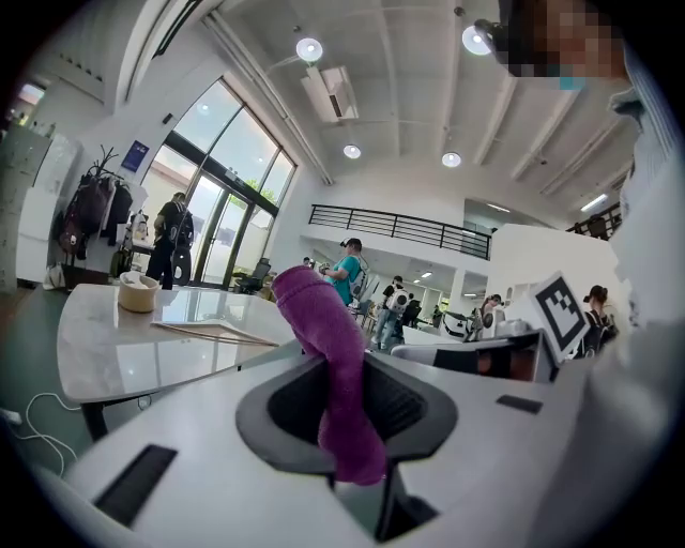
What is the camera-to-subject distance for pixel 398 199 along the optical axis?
16.898 feet

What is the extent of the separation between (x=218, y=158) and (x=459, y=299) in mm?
7160

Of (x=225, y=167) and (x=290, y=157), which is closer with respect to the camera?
(x=225, y=167)

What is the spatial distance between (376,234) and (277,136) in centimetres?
428.2

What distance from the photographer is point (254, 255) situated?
4.490 m

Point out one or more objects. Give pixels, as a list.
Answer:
- cloth [321, 321]
- coat rack [91, 203]

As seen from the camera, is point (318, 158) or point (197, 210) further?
point (318, 158)

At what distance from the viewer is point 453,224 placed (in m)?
4.544

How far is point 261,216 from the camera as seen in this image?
443.2cm

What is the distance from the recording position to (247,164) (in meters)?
3.390

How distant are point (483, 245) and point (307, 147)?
6440mm

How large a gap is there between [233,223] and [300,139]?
3.158 m

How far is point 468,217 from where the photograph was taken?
17.854 ft

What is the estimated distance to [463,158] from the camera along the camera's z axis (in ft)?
14.142

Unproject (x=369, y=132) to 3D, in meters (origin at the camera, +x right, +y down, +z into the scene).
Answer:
(0.961, -4.785, 4.375)

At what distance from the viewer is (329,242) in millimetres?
6499

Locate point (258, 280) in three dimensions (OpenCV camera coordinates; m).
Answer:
(-1.967, 0.169, 3.600)

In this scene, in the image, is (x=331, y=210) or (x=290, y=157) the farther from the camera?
(x=331, y=210)
